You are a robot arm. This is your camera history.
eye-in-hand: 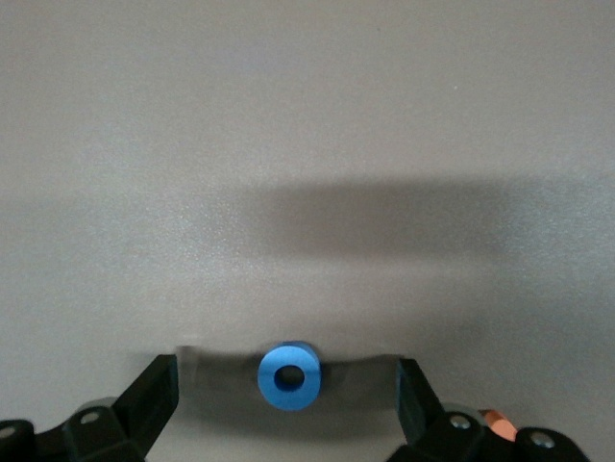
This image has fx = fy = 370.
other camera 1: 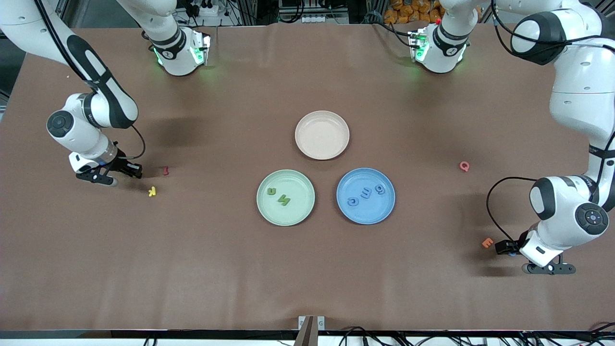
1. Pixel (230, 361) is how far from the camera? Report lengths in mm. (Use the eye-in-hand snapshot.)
~150 millimeters
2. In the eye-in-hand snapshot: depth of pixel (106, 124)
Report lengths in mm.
~152 millimeters
